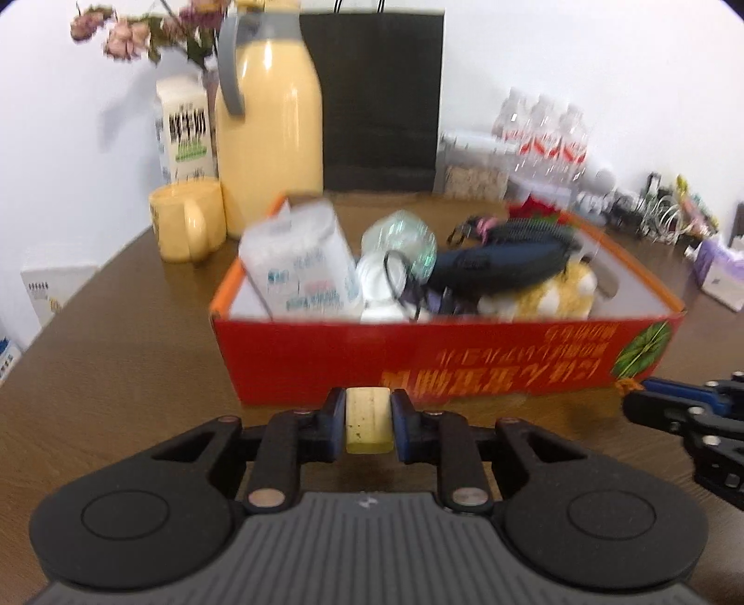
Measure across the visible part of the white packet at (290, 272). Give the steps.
Physical span ≈ 6.6 cm
Opposite edges: (253, 287), (349, 249)
Apparent span = sqrt((349 - 253)^2 + (287 - 249)^2) = 103 px
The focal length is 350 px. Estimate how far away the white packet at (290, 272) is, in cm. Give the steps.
Distance = focal length * physical span / apparent span = 350 * 6.6 / 103 = 22.4 cm
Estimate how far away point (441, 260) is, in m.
0.295
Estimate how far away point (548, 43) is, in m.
0.453
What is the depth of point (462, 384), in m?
0.201
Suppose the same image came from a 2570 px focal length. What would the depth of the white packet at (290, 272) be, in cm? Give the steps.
Distance = focal length * physical span / apparent span = 2570 * 6.6 / 103 = 164.7 cm
